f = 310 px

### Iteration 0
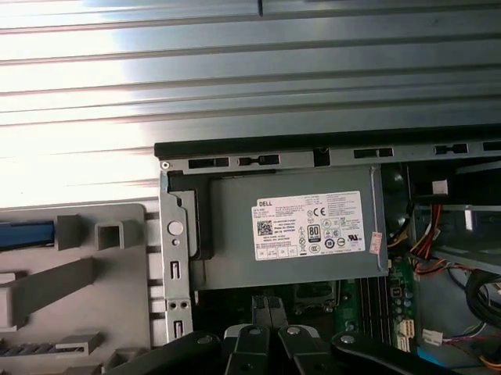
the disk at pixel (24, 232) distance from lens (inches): 11.2
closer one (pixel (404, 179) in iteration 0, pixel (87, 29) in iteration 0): pixel (404, 179) in iteration 0

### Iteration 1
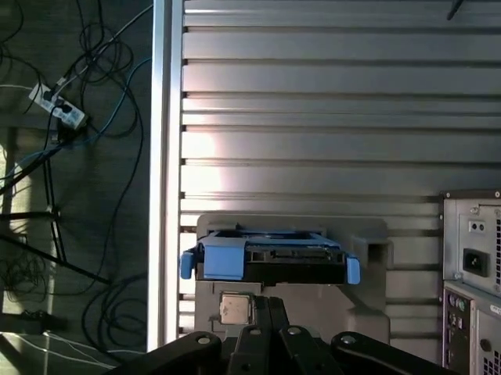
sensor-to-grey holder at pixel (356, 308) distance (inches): 8.9

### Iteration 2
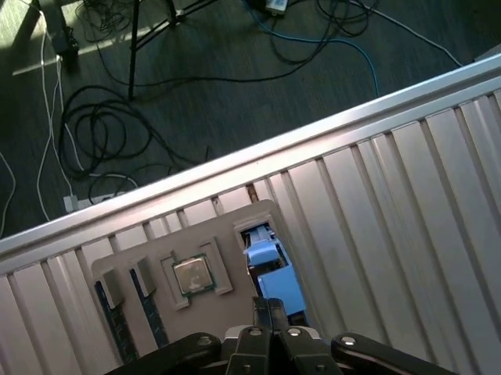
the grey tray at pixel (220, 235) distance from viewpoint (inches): 12.8

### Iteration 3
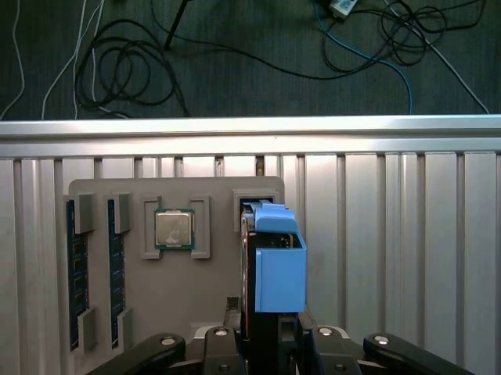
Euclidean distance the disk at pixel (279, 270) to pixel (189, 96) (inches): 43.8
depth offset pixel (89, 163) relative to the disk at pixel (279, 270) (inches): 7.6

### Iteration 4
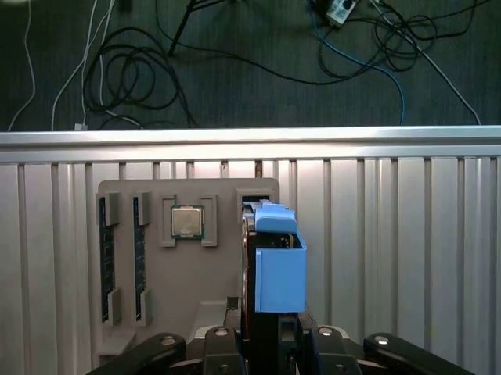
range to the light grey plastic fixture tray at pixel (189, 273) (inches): 14.0

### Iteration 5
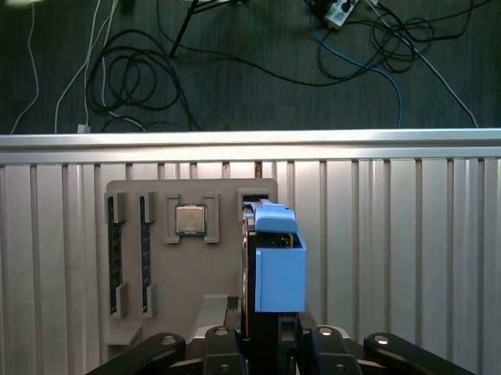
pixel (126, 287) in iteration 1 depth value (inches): 47.5
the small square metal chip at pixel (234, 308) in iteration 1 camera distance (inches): 13.4
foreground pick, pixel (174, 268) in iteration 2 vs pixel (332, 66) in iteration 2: pixel (174, 268) in iteration 2
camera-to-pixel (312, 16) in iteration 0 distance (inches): 15.2
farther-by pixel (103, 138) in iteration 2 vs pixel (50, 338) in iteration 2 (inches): 33.3
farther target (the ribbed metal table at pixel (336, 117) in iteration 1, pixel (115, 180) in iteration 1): pixel (115, 180) in iteration 1
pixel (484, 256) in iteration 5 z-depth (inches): 15.2
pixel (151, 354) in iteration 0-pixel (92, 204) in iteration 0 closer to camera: pixel (151, 354) in iteration 0
